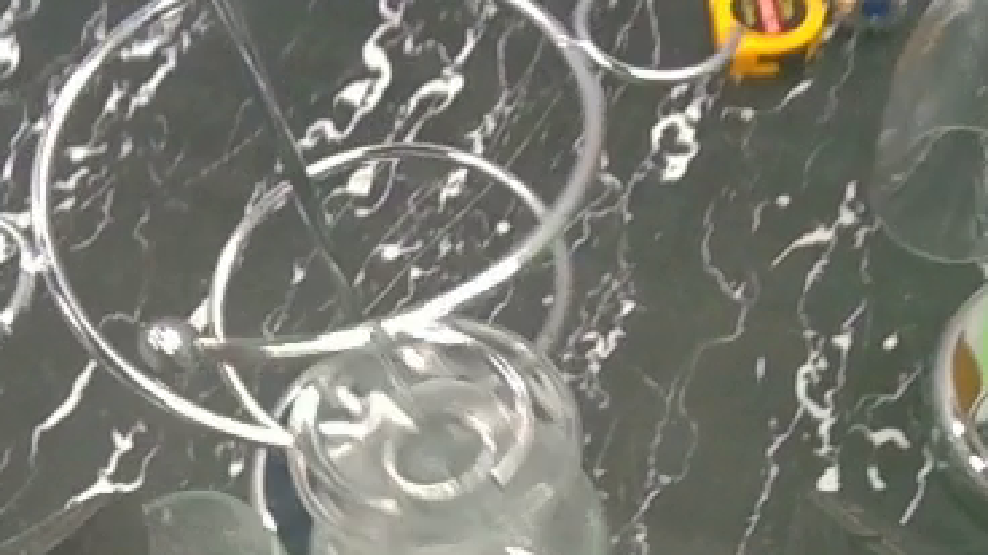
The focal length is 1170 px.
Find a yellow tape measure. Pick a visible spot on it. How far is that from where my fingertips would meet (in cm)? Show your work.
Where the fingertips would meet: at (418, 503), depth ~ 14.9 cm
Yellow tape measure: at (766, 4), depth ~ 60.5 cm
Forward = object depth - fingertip depth = 60.5 - 14.9 = 45.6 cm
Right of the fingertips ~ 15.7 cm
Down from the fingertips ~ -20.6 cm
Straight-line distance = sqrt(forward**2 + right**2 + down**2) = sqrt(45.6**2 + 15.7**2 + (-20.6)**2) = 52.4 cm
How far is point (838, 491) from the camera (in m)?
0.487
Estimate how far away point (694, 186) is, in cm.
57.5
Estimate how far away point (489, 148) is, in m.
0.600
